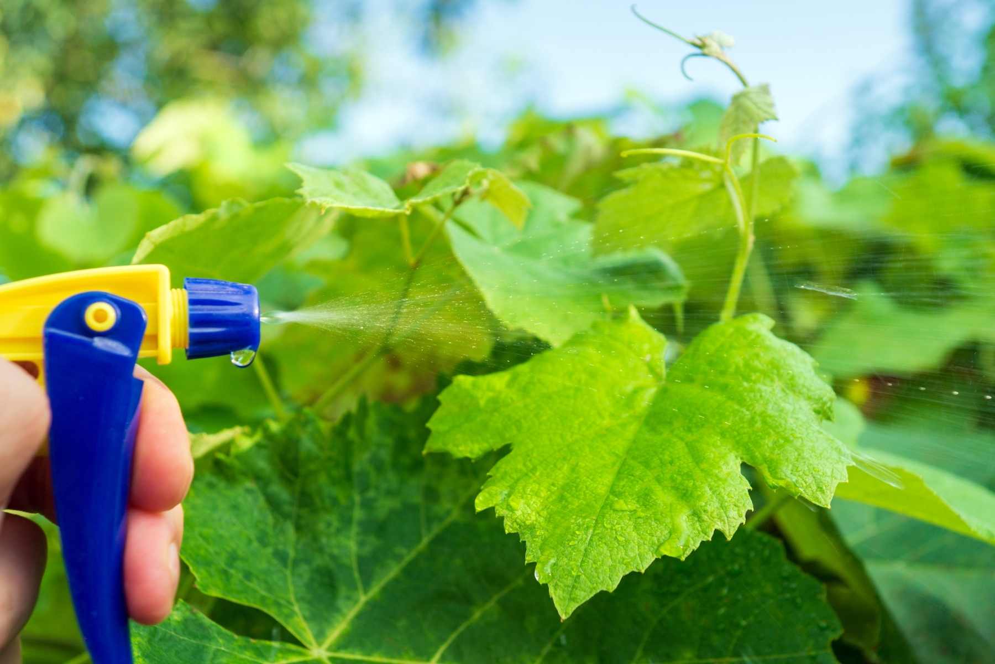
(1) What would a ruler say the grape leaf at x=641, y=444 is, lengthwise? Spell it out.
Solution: Three inches.
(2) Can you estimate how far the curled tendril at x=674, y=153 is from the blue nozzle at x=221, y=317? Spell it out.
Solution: Four inches.
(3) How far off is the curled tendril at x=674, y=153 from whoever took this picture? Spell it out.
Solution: Nine inches.
